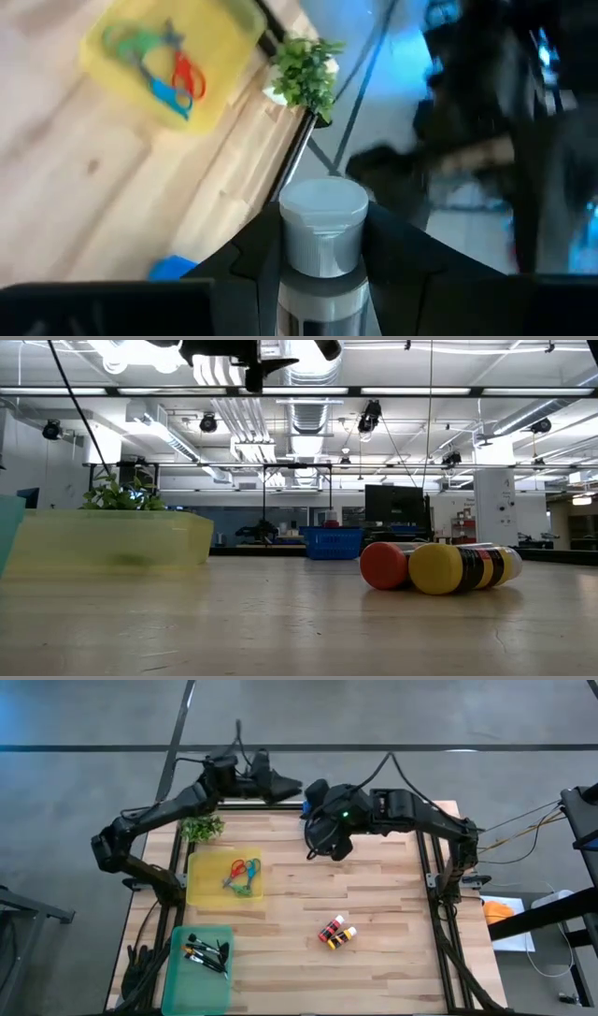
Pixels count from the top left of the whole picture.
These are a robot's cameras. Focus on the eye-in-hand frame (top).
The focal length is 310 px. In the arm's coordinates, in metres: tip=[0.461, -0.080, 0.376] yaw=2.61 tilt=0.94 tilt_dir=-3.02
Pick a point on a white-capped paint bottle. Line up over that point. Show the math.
White-capped paint bottle: at (321, 232)
Going straight down, the gripper lands at: (71, 213)
Gap right in the image ≈ -0.017 m, after correcting for the viewing angle (in raw pixels, the point is right of the landing spot)
Gap up in the image ≈ -0.004 m
Image right, in the arm's axes = (cos(yaw), sin(yaw)) = (cos(2.61), sin(2.61)) = (-0.862, 0.507)
Image up, in the arm's axes = (-sin(yaw), cos(yaw)) = (-0.507, -0.862)
Move = gap right · image right + gap up · image up = -0.017 · (-0.862, 0.507) + (-0.004) · (-0.507, -0.862) = (0.017, -0.005) m
Target = tip + move = (0.461, -0.080) + (0.017, -0.005) = (0.478, -0.085) m
Length of the move = √(0.017² + (-0.005)²) = 0.018 m
Lined up to begin with (within 0.02 m)? 0.018 < 0.02, so yes
